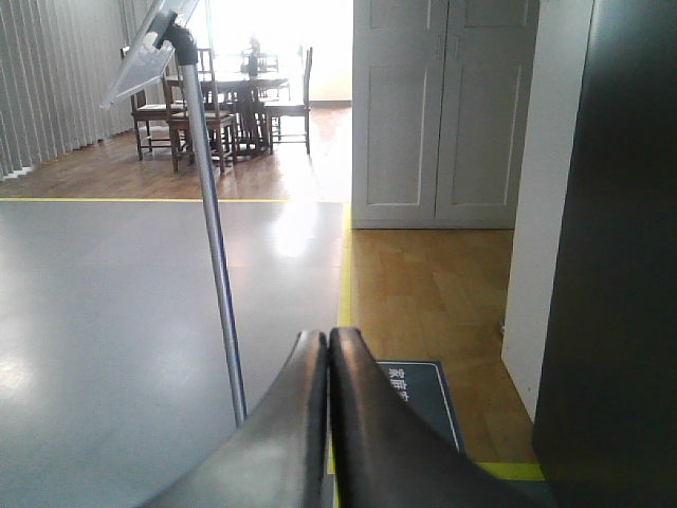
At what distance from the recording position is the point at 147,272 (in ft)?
8.019

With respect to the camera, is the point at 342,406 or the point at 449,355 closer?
the point at 342,406

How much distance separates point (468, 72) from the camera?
2.601 metres

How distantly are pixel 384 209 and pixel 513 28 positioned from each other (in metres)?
1.098

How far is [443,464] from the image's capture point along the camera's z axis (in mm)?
67

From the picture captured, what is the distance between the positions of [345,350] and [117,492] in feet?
4.557

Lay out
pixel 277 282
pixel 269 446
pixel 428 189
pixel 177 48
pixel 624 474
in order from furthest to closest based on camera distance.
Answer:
pixel 428 189 → pixel 277 282 → pixel 624 474 → pixel 177 48 → pixel 269 446

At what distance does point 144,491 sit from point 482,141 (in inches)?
87.70

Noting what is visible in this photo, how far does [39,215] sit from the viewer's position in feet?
11.178

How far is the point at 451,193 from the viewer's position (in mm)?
2838

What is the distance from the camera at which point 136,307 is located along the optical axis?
2.127m

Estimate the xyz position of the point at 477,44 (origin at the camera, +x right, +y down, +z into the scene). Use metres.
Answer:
(0.750, -0.918, 2.551)

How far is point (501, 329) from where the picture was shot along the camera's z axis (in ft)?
6.221

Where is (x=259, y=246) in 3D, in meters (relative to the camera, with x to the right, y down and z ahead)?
(-0.338, 0.071, 2.717)

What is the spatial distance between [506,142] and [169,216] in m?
2.003

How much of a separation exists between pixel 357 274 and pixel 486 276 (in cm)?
57.1

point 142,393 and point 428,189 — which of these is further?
point 428,189

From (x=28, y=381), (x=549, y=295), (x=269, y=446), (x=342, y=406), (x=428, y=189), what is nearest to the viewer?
(x=269, y=446)

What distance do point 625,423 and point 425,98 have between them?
2041mm

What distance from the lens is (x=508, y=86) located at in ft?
8.578

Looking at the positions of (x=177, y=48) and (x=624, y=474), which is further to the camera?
(x=624, y=474)

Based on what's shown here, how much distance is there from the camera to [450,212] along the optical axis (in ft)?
9.412

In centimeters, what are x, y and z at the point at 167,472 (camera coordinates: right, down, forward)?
(-39.1, 60.1, 131.2)
